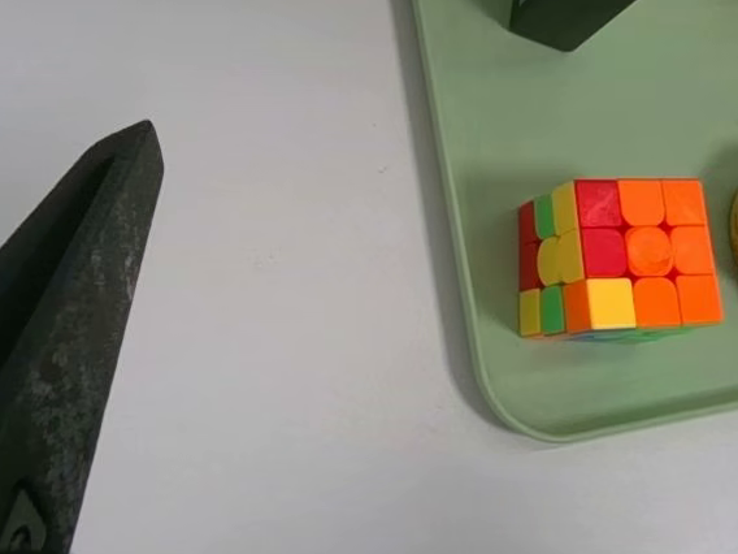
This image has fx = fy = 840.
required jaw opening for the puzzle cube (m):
0.073
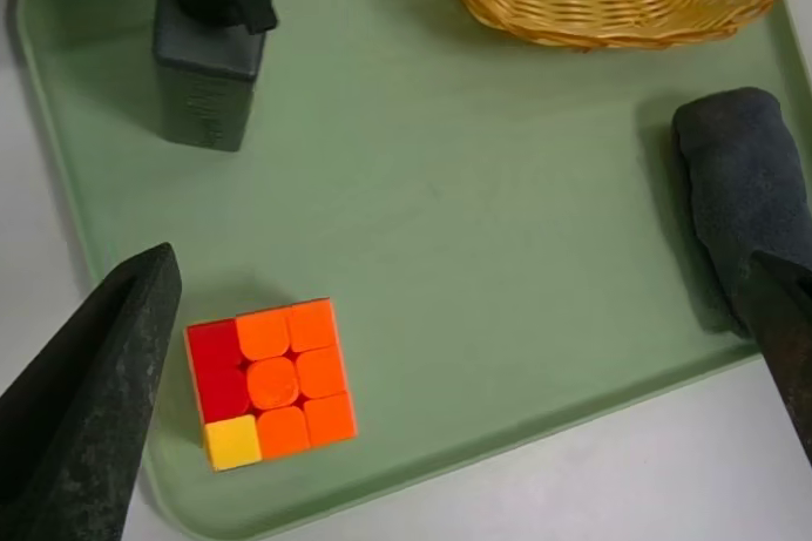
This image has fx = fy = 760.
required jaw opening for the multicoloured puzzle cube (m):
0.054
